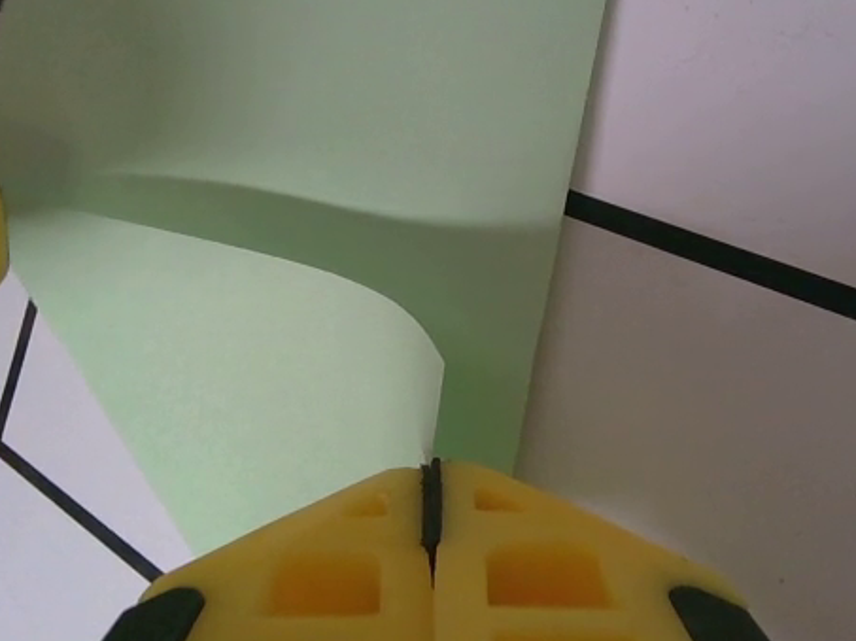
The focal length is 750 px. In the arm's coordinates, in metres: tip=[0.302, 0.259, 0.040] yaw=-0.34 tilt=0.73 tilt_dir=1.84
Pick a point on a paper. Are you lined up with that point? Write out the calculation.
Paper: pixel (324, 57)
Where the gripper would land if lowered vertically: (514, 469)
Gap right in the picture ≈ -0.031 m
Gap up in the picture ≈ 0.071 m
Picture right, in the arm's axes = (cos(yaw), sin(yaw)) = (cos(-0.34), sin(-0.34)) = (0.943, -0.333)
Picture up, in the arm's axes = (-sin(yaw), cos(yaw)) = (0.333, 0.943)
Move = gap right × picture right + gap up × picture up = -0.031 × (0.943, -0.333) + 0.071 × (0.333, 0.943) = (-0.006, 0.077) m
Target = tip + move = (0.302, 0.259) + (-0.006, 0.077) = (0.296, 0.336) m
Length of the move = √((-0.006)² + 0.077²) = 0.077 m
Lined up (within 0.02 m)? 0.077 ≥ 0.02, so no
